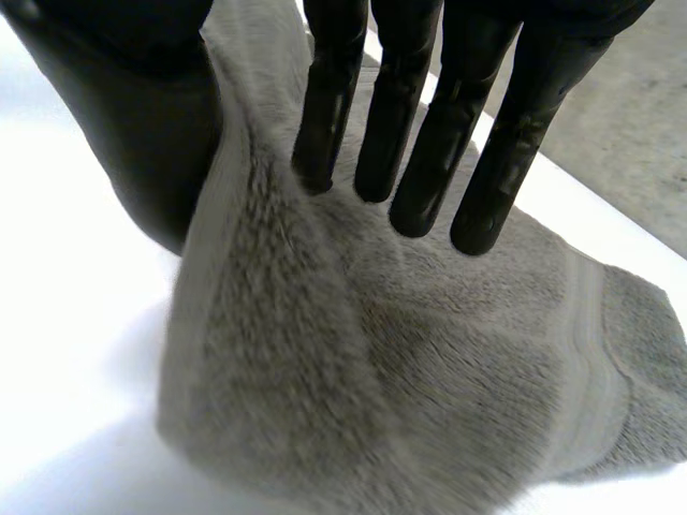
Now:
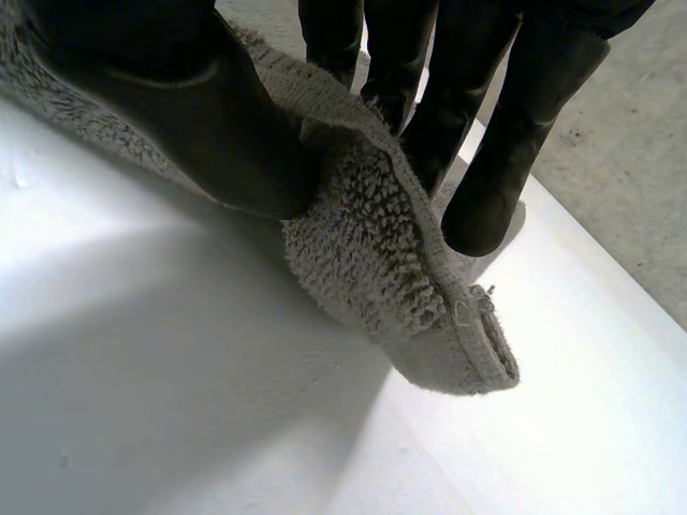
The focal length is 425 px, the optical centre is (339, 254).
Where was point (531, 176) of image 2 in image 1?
[636, 225]
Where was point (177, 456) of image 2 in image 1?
out of view
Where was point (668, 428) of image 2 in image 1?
out of view
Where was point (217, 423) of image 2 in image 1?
[455, 501]
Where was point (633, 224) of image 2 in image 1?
out of view
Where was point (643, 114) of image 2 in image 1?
out of view
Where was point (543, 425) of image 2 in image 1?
out of view
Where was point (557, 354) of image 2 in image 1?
out of view
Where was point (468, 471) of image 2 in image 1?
out of view
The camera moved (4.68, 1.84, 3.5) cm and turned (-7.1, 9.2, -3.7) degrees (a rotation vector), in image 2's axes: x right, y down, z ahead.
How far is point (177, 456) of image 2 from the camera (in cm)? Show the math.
Same point in image 1: out of view, so can't triangulate
Depth by eye ≈ 11.3 cm
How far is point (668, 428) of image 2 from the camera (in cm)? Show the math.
Same point in image 1: out of view, so can't triangulate
Depth by eye ≈ 31.2 cm
